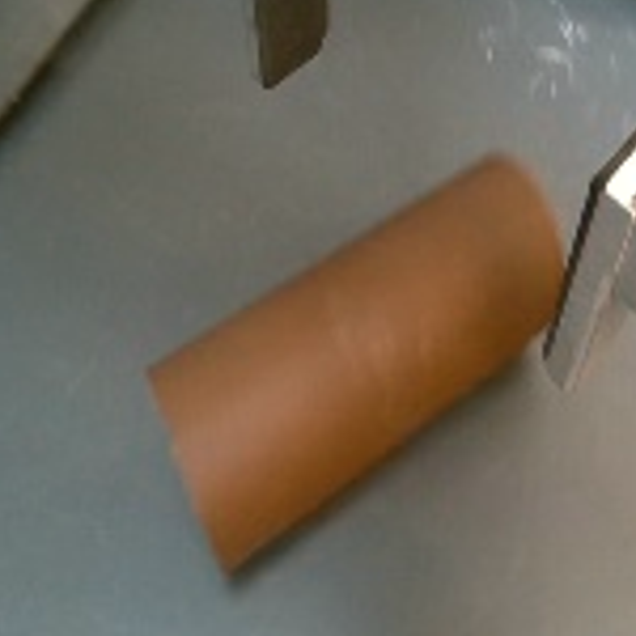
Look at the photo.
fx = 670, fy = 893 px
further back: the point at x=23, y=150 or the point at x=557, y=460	The point at x=23, y=150
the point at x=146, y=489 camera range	178 mm
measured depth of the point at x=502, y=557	163 mm
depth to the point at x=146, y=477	179 mm
